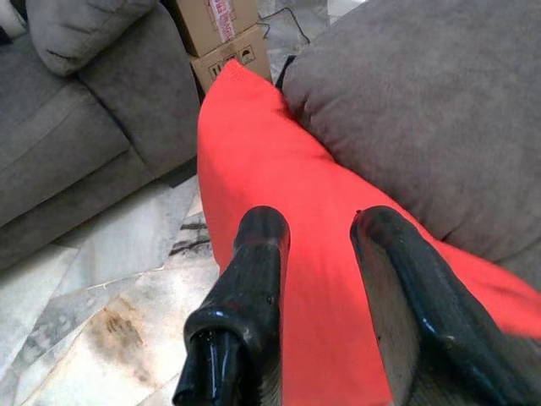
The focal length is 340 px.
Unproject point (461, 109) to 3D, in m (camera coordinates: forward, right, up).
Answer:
(0.262, 0.147, 0.070)

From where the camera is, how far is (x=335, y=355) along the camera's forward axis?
11.57 inches

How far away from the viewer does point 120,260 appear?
90.3 centimetres

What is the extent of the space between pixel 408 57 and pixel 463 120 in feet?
0.227

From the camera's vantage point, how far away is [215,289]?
0.064m

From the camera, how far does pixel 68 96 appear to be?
2.232ft

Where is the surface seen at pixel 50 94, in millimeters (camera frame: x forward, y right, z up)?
(673, -438, 210)

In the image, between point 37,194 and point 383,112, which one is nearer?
point 383,112

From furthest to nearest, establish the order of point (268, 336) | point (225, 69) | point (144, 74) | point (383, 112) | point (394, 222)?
point (144, 74)
point (225, 69)
point (383, 112)
point (394, 222)
point (268, 336)

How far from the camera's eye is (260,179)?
0.310 m

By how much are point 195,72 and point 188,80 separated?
0.198 m

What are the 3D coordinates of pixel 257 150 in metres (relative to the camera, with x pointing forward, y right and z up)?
(0.329, -0.013, 0.048)

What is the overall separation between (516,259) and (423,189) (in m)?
0.124

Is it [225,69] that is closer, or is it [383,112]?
[383,112]

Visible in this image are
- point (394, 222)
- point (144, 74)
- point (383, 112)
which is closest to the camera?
point (394, 222)

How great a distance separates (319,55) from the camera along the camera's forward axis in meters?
0.323

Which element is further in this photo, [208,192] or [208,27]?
[208,27]

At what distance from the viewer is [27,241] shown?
84.8 cm

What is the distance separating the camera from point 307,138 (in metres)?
0.332

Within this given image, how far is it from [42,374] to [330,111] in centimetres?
87.6

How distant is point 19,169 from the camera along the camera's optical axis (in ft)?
2.273

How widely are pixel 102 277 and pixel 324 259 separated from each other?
0.802 metres

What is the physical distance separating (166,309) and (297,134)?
24.55 inches
